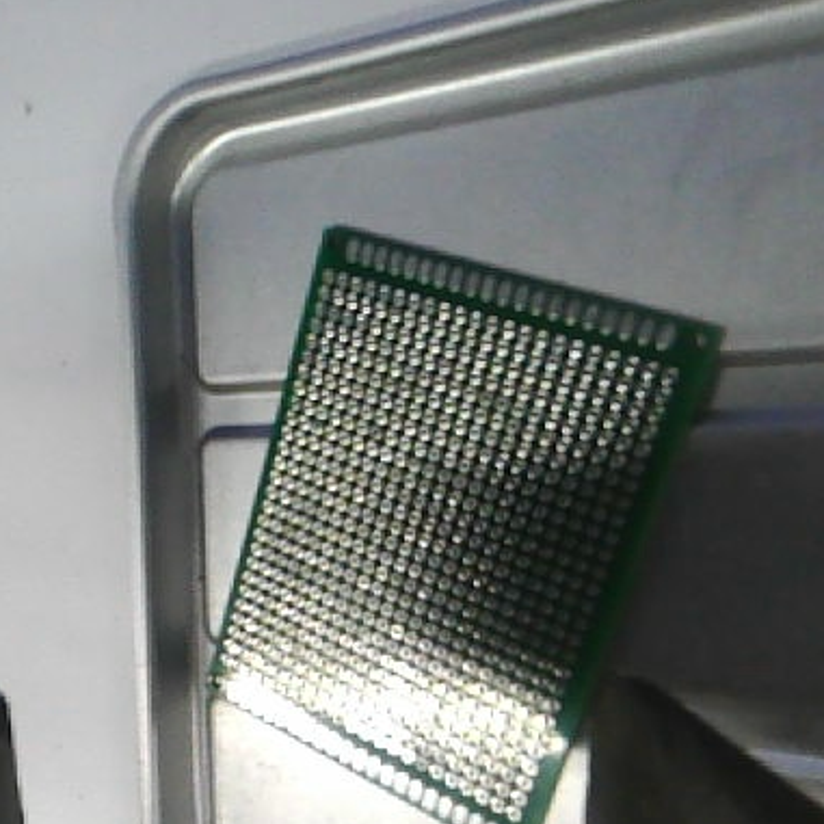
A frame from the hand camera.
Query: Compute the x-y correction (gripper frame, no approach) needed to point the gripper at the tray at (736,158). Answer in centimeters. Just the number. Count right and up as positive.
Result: [5.6, 6.2]
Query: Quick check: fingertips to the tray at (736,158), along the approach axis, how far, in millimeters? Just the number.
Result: 42
